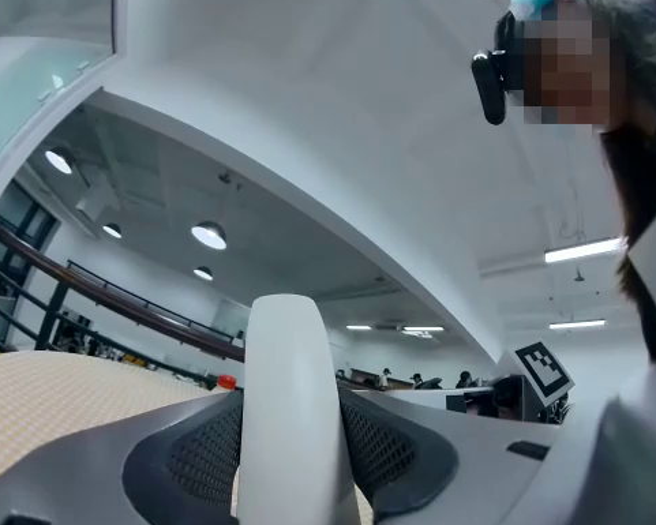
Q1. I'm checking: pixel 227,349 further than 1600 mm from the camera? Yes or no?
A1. No

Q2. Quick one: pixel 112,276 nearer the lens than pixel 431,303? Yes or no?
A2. No

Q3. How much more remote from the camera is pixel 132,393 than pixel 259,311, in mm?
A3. Roughly 252 mm

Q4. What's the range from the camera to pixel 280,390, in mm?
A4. Roughly 78 mm

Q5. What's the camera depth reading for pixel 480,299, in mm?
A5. Roughly 3325 mm

